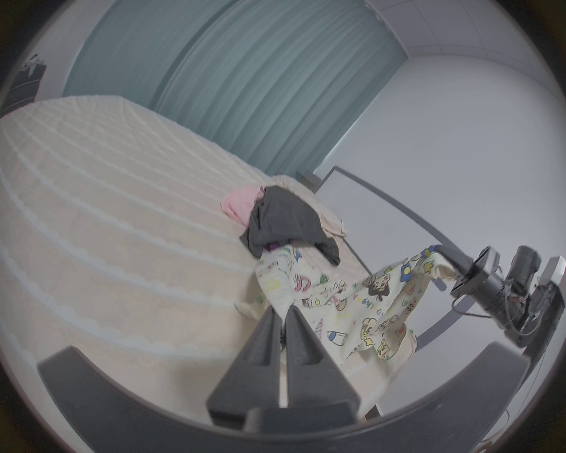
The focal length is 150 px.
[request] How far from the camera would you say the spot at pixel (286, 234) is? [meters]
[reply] About 0.390 meters.
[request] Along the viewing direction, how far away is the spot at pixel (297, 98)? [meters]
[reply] About 1.194 meters.
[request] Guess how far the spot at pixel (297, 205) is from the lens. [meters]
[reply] About 0.604 meters.
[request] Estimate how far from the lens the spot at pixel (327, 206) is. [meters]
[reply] About 1.300 meters.
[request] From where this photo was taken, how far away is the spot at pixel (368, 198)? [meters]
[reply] About 1.006 meters.
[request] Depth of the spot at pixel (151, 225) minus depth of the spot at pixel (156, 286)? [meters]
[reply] About 0.056 meters.
